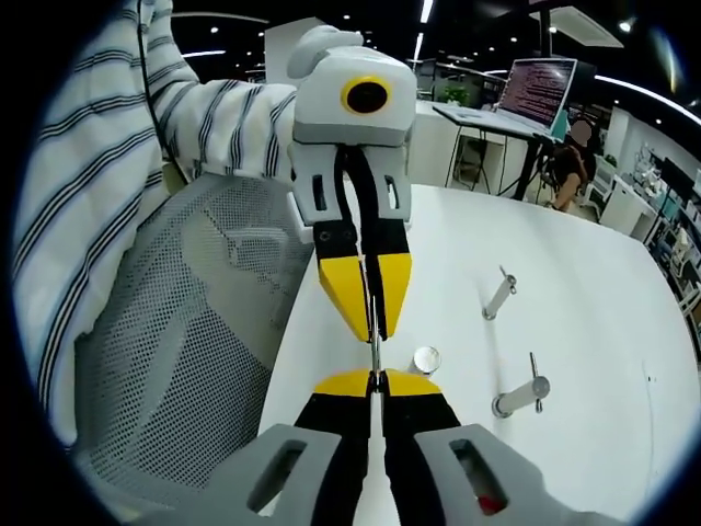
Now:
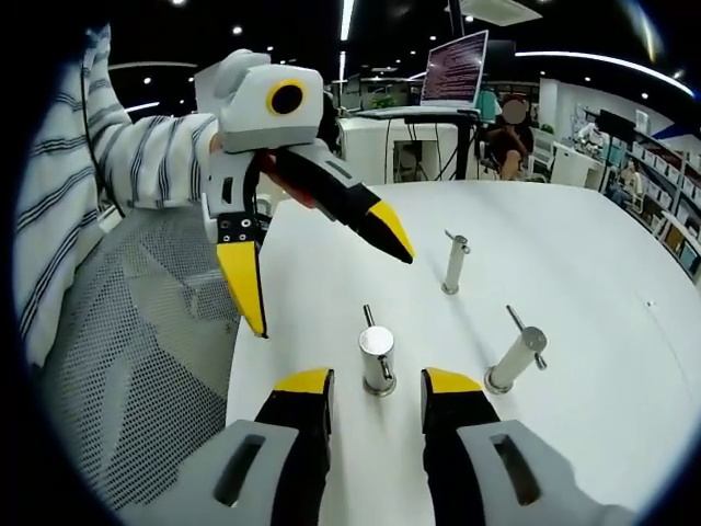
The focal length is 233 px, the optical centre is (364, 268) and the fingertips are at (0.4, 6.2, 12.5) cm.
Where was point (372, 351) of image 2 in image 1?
[422, 369]
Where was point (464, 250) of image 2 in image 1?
[512, 290]
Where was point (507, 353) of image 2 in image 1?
[517, 389]
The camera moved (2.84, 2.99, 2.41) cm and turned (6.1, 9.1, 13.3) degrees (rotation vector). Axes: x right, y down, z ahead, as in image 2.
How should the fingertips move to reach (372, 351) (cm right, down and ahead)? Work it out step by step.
In image 1: (422, 369)
Lens distortion: too large to triangulate
Depth by eye ~ 11.9 cm
Right of the camera ~ 0.4 cm
Down from the camera ~ 4.4 cm
Offset = (right, down, depth) - fingertips = (0.4, 4.4, 11.9) - (0.4, 6.2, 12.5) = (0.0, -1.8, -0.6) cm
Is that point where the fingertips would close? maybe
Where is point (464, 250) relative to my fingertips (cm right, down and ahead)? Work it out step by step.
In image 1: (512, 290)
Lens distortion: noticeable, but triangulation still works here
Corrected for the turn = (512, 290) rotated by (-6.1, -9.1, -13.3) degrees = (469, 284)
Shift in y = 284 - 250 = 34 px
Pixels from centre = 284 - 268 = 16 px
Depth = (focal length * move down - pixels from centre * move ahead) / shift = (233 * 2.99 - 16 * 2.41) / 34 = (696.67 - 38.56) / 34 = 658.11 / 34 = 19.4 cm
Right of the camera ~ 8.9 cm
Down from the camera ~ -1.6 cm
Offset = (right, down, depth) - fingertips = (8.9, -1.6, 19.4) - (0.4, 6.2, 12.5) = (8.5, -7.8, 6.9) cm
Is that point where the fingertips would close? no
